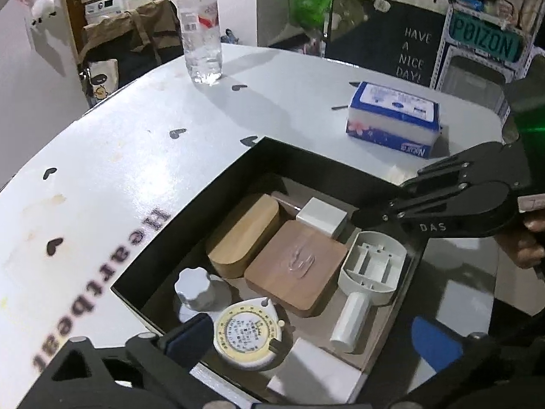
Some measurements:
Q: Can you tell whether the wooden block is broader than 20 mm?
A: Yes
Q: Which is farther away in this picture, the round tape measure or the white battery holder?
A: The white battery holder
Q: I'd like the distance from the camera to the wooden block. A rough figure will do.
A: Approximately 269 mm
